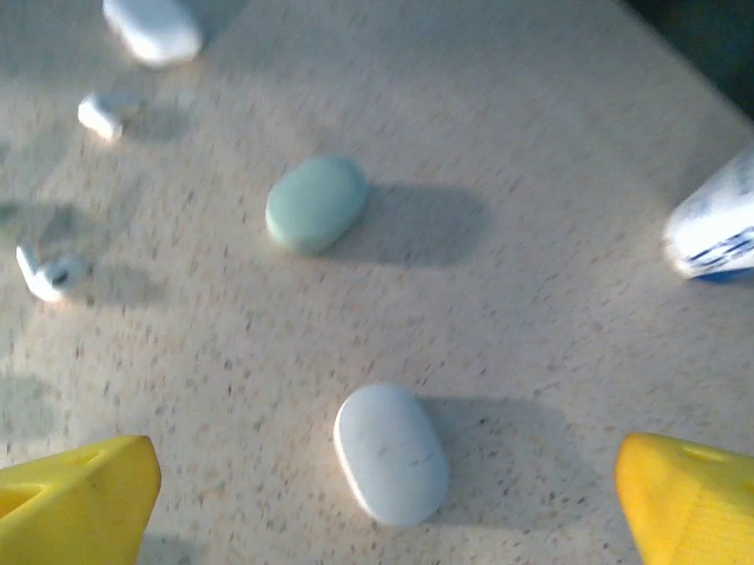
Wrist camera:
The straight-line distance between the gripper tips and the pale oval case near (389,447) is ten centimetres.
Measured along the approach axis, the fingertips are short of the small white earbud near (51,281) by eleven centimetres.
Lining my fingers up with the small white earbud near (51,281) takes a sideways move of fifteen centimetres to the left.
